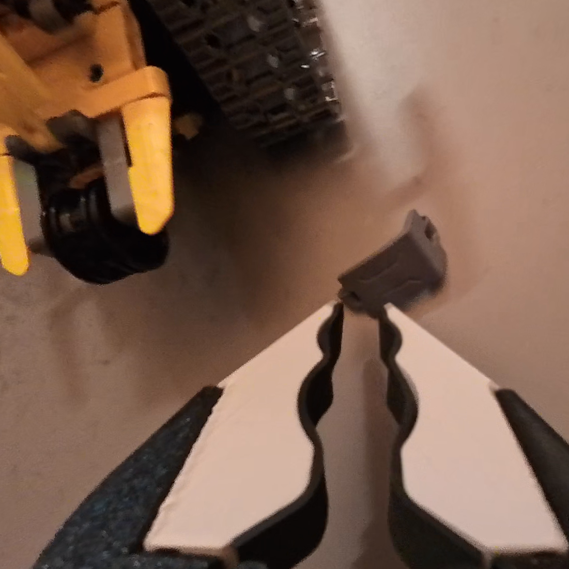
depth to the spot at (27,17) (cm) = 14.5
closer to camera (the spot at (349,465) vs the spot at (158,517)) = spot at (158,517)
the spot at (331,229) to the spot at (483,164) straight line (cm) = 6.8
